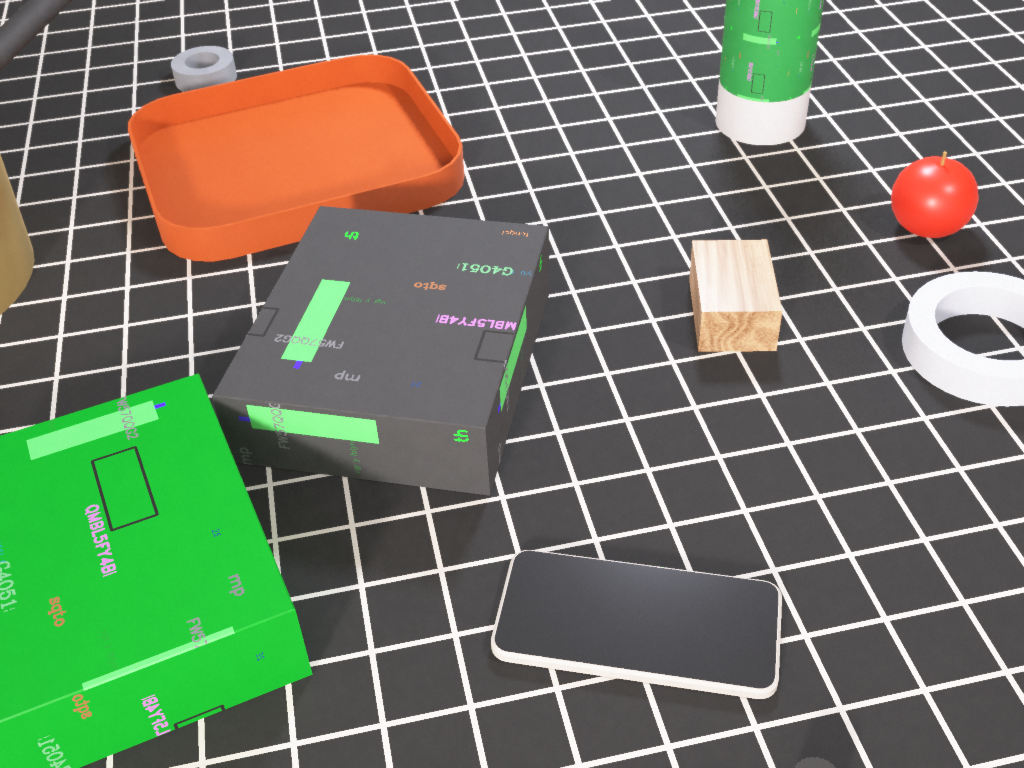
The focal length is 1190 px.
From the viewpoint of this photo, the box seen at 390,350 is 72.7 cm away.
Measured point to point, the block seen at 734,296 and the spot at pixel 4,142 are 66.3 cm apart.
Measured from the camera, the spot at pixel 424,32 is 116.8 cm away.
The camera is separated from the spot at pixel 4,142 by 104.2 cm.
